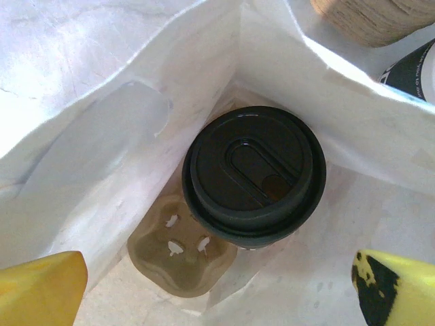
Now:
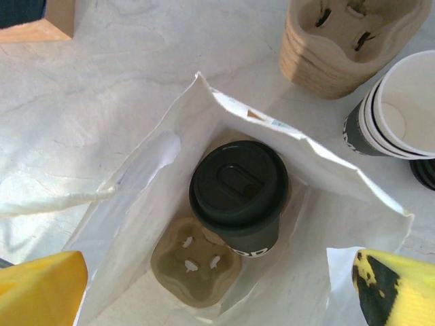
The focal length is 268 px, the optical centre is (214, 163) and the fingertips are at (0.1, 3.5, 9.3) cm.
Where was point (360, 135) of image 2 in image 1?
[416, 90]
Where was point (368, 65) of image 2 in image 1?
out of view
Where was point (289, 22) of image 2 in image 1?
out of view
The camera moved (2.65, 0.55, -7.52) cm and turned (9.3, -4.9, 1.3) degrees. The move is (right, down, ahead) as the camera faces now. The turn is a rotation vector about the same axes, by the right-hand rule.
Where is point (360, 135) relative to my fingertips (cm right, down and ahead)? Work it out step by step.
Same point in image 1: (416, 90)
Lens distortion: small
With the camera's turn undone = (416, 90) rotated by (-9.3, 4.9, -1.3) degrees = (446, 127)
Disparity in x = 446 − 360 = 86 px
Pixels from centre = 446 − 214 = 232 px
Depth = (focal length × move right − pixels from centre × move ahead) ÷ disparity = (268 × 2.65 − 232 × (-7.52)) ÷ 86 = (710.2 − (-1744.64)) ÷ 86 = 2454.84 ÷ 86 = 28.5 cm
Right of the camera ≈ 15.7 cm
Down from the camera ≈ -3.1 cm
Offset = (right, down, depth) − fingertips = (15.7, -3.1, 28.5) − (0.1, 3.5, 9.3) = (15.6, -6.6, 19.2) cm
Between the fingers? no
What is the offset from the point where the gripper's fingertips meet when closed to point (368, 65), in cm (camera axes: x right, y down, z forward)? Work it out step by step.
Same point in image 1: out of view, so can't triangulate
Depth ≈ 23.3 cm
Right of the camera ≈ 13.6 cm
Down from the camera ≈ -8.7 cm
Offset = (right, down, depth) − fingertips = (13.6, -8.7, 23.3) − (0.1, 3.5, 9.3) = (13.5, -12.2, 14.0) cm
Between the fingers? no
